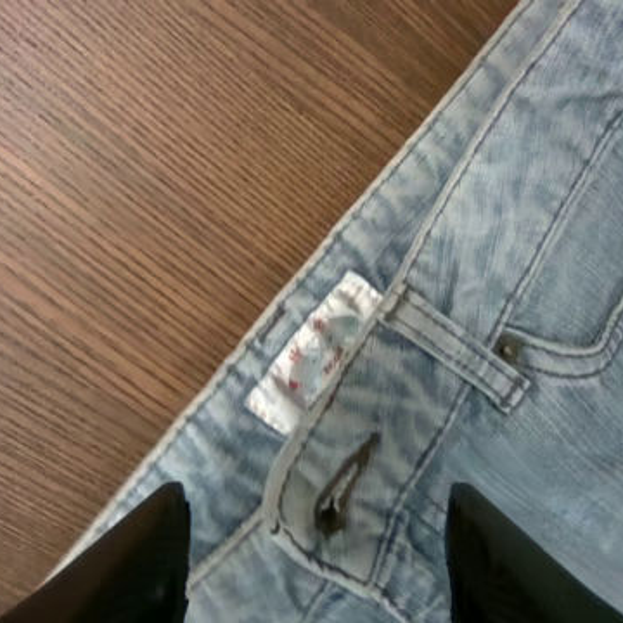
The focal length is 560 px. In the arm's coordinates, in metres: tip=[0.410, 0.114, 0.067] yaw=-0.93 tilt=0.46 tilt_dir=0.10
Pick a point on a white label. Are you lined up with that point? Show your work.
White label: pixel (293, 383)
Where the gripper would land: (255, 406)
Offset right in the image ≈ 0.011 m
Offset up in the image ≈ 0.007 m
Image right, in the arm's axes = (cos(yaw), sin(yaw)) = (cos(-0.93), sin(-0.93)) = (0.598, -0.802)
Image up, in the arm's axes = (-sin(yaw), cos(yaw)) = (0.802, 0.598)
Move = offset right · image right + offset up · image up = 0.011 · (0.598, -0.802) + 0.007 · (0.802, 0.598) = (0.012, -0.005) m
Goal = tip + move = (0.410, 0.114) + (0.012, -0.005) = (0.422, 0.109) m
Distance to move = √(0.012² + (-0.005)²) = 0.013 m
Lined up (within 0.02 m)? 0.013 < 0.02, so yes
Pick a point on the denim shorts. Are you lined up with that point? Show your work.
Denim shorts: pixel (608, 241)
Where the gripper would land: (255, 406)
Offset right in the image ≈ 0.124 m
Offset up in the image ≈ 0.053 m
Image right, in the arm's axes = (cos(yaw), sin(yaw)) = (cos(-0.93), sin(-0.93)) = (0.598, -0.802)
Image up, in the arm's axes = (-sin(yaw), cos(yaw)) = (0.802, 0.598)
Move = offset right · image right + offset up · image up = 0.124 · (0.598, -0.802) + 0.053 · (0.802, 0.598) = (0.117, -0.068) m
Goal = tip + move = (0.410, 0.114) + (0.117, -0.068) = (0.527, 0.046) m
Distance to move = √(0.117² + (-0.068)²) = 0.135 m
Lined up (within 0.02 m)? 0.135 ≥ 0.02, so no
